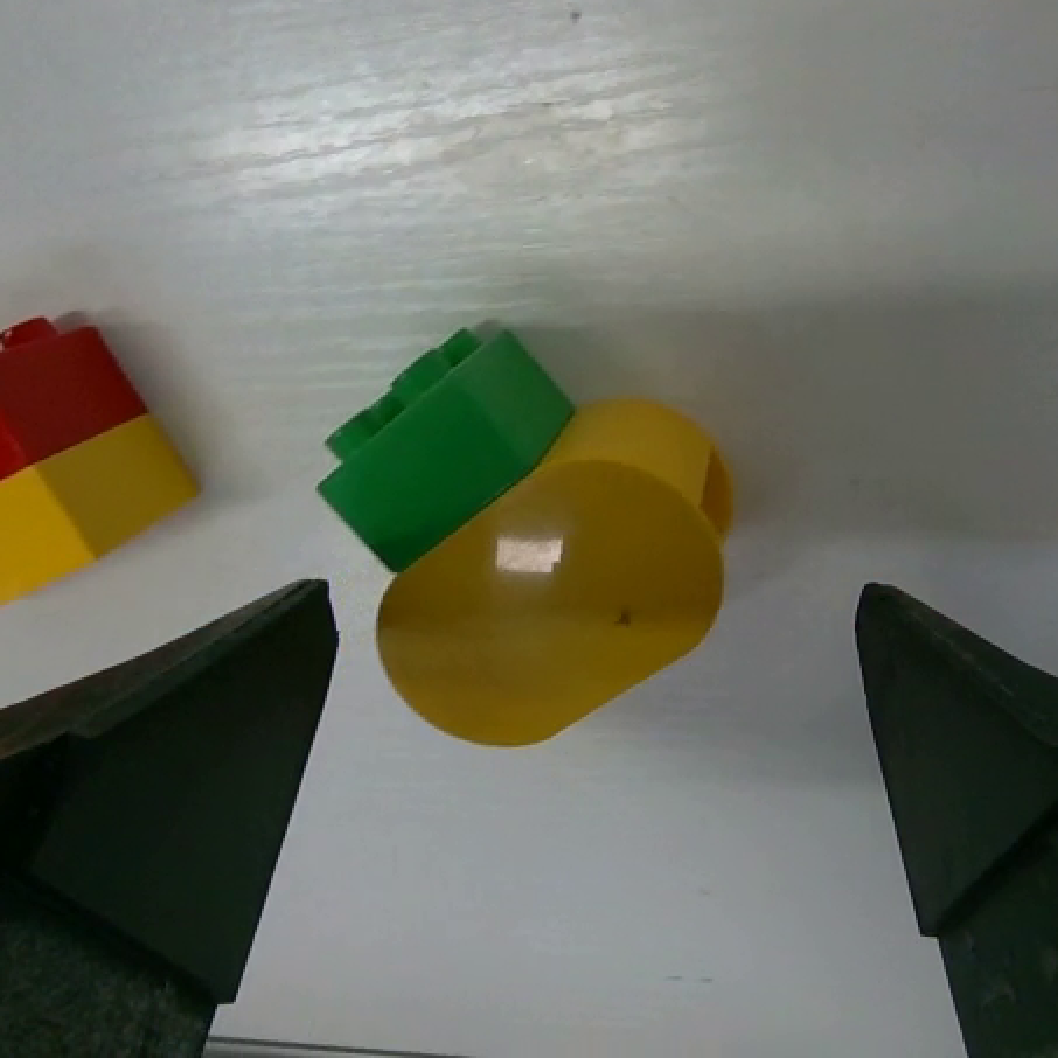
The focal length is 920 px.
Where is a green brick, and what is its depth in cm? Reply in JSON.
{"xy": [475, 414], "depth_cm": 13.5}
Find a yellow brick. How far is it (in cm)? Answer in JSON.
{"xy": [43, 521], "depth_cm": 15.5}
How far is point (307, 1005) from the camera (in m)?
0.238
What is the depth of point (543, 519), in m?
0.139
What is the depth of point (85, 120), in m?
0.160
